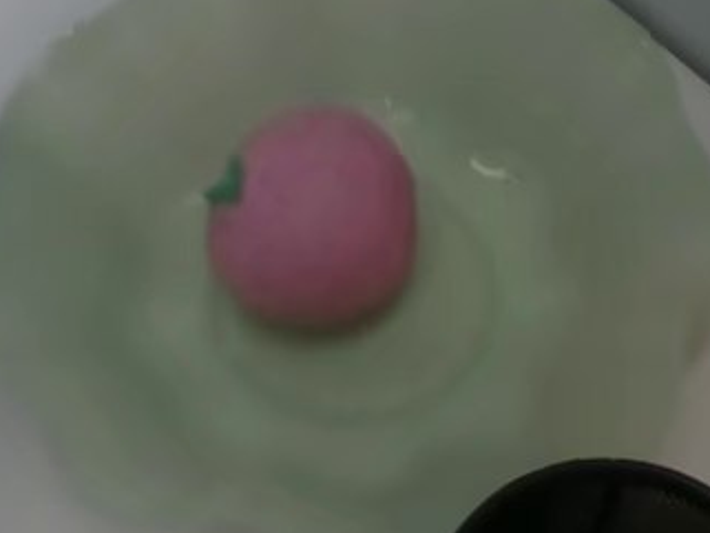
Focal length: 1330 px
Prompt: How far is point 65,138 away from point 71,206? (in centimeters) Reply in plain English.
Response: About 2.1 cm.

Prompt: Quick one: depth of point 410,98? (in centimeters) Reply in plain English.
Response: About 45.1 cm from the camera.

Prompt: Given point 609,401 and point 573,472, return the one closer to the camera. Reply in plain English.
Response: Should be point 573,472.

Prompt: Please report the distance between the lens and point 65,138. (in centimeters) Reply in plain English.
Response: 41.5 cm or so.

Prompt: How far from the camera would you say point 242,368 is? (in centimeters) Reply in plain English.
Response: Around 41.9 cm.

